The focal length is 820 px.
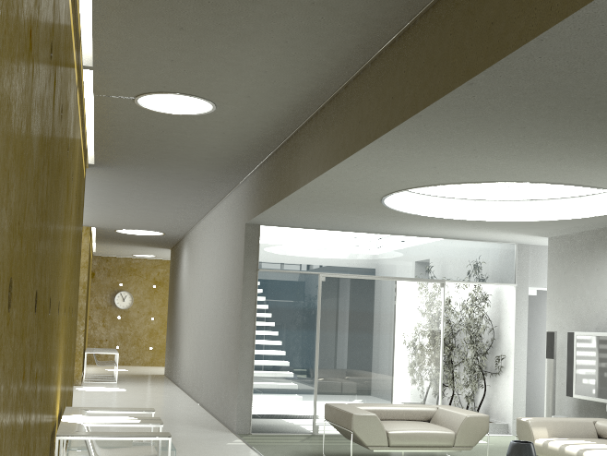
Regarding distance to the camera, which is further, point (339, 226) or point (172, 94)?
point (339, 226)

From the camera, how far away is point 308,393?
10.6m

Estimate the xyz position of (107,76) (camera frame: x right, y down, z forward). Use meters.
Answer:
(-1.54, -1.19, 6.55)

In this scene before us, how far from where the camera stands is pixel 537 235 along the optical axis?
10.6 meters

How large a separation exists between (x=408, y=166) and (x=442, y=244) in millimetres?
4917

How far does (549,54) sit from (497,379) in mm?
8671

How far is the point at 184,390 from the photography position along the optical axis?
16.5 meters

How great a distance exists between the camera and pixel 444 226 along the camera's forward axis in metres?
10.1

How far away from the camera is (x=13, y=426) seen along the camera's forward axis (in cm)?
255

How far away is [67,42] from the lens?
14.9 ft

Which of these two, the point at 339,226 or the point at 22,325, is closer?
the point at 22,325

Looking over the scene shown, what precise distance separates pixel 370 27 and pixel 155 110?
113 inches

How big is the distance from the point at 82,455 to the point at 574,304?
6.12 metres

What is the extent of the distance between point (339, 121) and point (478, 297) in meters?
6.03

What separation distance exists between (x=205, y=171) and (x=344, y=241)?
6.79 feet

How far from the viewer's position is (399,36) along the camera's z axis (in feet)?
17.6

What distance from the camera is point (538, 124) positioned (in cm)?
507

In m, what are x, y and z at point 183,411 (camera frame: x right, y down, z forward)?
(-1.89, 2.87, 12.72)

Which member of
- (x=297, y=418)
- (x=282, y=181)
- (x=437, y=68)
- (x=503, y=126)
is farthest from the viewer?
(x=297, y=418)

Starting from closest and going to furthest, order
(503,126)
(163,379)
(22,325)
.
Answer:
(22,325)
(503,126)
(163,379)

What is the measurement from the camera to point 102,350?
63.4 feet

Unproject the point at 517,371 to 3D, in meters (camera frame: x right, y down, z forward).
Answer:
(3.02, 2.01, 11.36)

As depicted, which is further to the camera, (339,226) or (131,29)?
(339,226)
